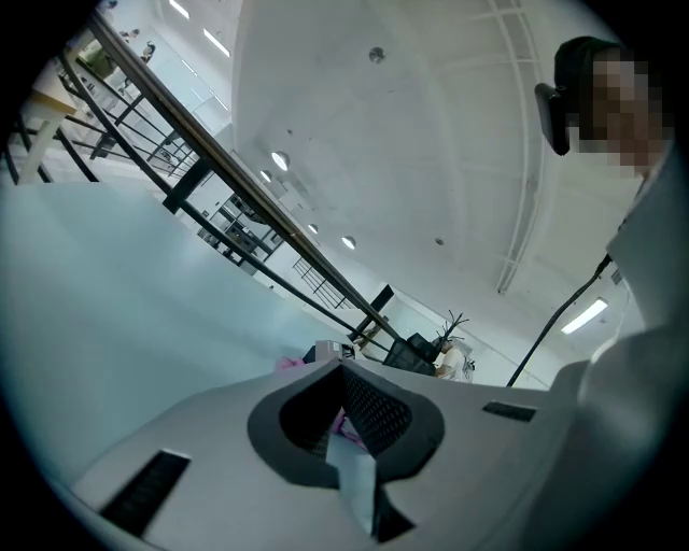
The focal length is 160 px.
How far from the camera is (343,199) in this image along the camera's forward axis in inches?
161.81

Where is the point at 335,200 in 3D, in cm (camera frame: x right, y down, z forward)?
(-25.7, -211.7, 434.0)

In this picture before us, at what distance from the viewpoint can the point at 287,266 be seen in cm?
663.6

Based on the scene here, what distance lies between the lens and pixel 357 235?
4.916 m

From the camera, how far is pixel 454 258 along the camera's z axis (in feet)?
10.804

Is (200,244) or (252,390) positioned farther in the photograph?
(200,244)

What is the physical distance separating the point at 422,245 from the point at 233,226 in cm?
639.4

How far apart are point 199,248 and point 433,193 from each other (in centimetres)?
328.6

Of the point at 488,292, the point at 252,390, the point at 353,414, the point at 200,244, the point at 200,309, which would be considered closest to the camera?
the point at 252,390

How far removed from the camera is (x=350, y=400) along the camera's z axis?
0.295 feet

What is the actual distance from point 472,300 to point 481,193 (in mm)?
2733

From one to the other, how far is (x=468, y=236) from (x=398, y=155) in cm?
199.7

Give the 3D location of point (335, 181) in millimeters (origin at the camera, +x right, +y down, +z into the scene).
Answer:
(-229, -2378, 3756)

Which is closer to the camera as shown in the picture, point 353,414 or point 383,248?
point 353,414

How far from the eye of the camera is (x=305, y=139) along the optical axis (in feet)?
9.775

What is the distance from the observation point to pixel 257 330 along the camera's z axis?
34.2 cm

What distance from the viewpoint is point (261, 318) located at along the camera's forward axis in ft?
1.316

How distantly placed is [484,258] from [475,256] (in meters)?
0.207

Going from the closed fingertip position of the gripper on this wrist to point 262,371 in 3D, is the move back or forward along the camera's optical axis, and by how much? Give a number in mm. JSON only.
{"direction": "forward", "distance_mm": 134}

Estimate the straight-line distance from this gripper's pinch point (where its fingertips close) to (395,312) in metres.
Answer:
5.553

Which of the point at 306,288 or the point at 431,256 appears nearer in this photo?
the point at 431,256

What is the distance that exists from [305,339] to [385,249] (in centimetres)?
432.5

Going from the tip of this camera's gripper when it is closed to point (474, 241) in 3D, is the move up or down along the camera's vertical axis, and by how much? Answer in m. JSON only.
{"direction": "up", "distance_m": 0.721}

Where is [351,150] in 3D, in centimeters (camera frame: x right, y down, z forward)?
(14.2, -255.0, 282.1)

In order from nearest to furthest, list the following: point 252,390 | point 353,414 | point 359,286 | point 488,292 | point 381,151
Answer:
point 252,390 < point 353,414 < point 381,151 < point 488,292 < point 359,286

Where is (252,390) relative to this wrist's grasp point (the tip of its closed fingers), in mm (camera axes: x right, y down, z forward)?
(-52, 2, -47)

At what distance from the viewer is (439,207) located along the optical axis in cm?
266.2
